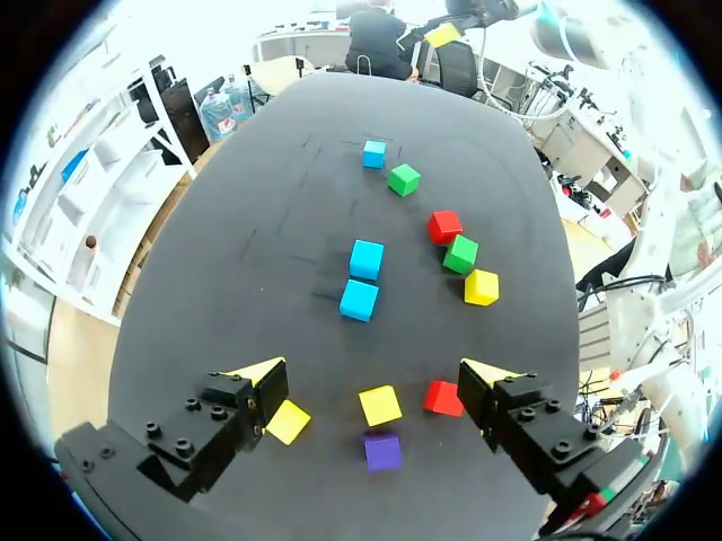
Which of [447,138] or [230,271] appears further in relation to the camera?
[447,138]

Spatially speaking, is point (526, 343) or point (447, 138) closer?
point (526, 343)

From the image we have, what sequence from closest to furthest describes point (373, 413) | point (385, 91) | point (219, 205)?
1. point (373, 413)
2. point (219, 205)
3. point (385, 91)

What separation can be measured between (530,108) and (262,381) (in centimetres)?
274.9

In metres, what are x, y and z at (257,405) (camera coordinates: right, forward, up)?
(-0.043, 0.072, -0.048)

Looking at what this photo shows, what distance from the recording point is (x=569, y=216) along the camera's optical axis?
55.06 inches

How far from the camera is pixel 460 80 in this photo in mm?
983

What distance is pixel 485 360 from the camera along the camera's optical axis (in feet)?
0.777

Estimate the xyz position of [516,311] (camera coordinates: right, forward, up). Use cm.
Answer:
(18.6, 26.4, -4.6)

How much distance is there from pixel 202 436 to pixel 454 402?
206 millimetres

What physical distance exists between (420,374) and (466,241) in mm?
158

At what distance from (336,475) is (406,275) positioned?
235mm

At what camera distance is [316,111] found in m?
0.410

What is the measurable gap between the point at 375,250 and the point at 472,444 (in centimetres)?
24.2

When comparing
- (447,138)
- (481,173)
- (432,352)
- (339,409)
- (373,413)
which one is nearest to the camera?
(373,413)

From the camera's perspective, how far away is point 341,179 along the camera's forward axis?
1.061 ft

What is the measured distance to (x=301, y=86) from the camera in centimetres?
47.6

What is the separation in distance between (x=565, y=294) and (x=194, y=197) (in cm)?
61.7

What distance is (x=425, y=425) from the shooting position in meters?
0.204

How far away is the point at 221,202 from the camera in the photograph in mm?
293

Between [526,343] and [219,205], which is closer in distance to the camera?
[526,343]

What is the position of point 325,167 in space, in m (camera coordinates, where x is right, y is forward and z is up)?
(-0.071, 0.333, 0.166)

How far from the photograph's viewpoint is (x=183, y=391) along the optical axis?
18.6 centimetres
